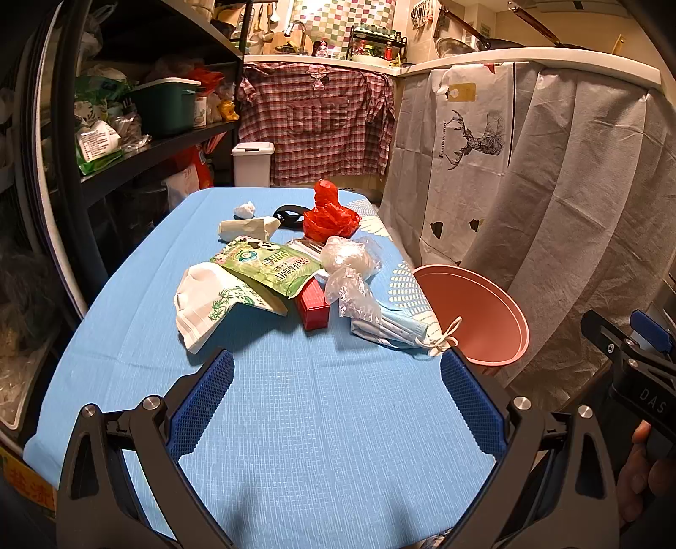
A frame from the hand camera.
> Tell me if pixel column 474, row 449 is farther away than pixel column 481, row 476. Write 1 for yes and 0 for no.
1
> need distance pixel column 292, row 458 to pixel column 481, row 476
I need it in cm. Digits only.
16.5
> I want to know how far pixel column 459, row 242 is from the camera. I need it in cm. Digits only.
70.3
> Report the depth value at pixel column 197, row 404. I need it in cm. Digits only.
7.3
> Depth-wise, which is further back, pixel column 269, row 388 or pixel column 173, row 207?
pixel column 173, row 207
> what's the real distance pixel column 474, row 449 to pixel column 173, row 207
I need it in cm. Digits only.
85.3
